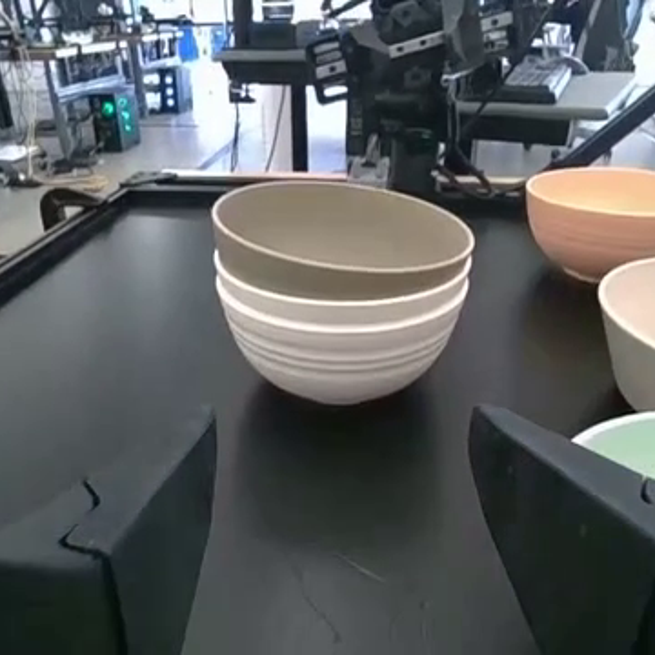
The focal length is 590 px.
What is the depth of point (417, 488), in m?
0.311
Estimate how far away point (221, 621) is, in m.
0.247
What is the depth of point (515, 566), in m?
0.089
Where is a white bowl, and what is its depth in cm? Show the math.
Position in the image: (342, 364)
Edges: (236, 341), (443, 345)
Apparent size = sqrt((443 - 236)^2 + (345 - 341)^2) = 207 px
True size: about 11.7 cm
Depth = focal length * true size / apparent size = 590 * 11.7 / 207 = 33.3 cm
